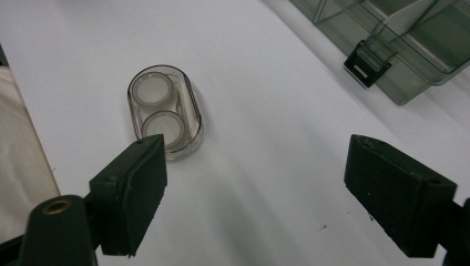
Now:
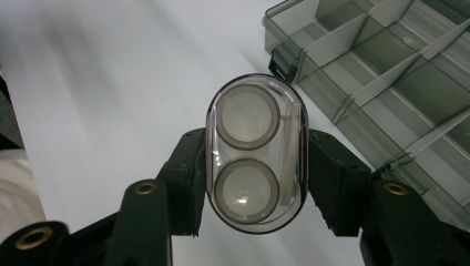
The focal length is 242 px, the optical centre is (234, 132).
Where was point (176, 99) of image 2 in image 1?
out of view
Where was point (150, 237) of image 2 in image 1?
on the gripper
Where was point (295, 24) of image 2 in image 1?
out of view
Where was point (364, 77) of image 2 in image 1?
out of view
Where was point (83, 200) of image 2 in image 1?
[63, 78]
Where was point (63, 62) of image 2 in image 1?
out of view
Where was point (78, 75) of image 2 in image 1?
out of view
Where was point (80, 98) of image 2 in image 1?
out of view
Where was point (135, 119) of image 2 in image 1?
[121, 12]
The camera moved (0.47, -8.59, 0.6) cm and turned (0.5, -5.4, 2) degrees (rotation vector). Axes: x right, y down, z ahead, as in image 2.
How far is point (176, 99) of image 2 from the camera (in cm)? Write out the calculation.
In image 1: out of view, so can't triangulate
Estimated depth ≈ 21.3 cm
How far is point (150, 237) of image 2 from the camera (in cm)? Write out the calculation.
In image 1: it moves with the camera, so can't triangulate
Estimated depth ≈ 5.0 cm
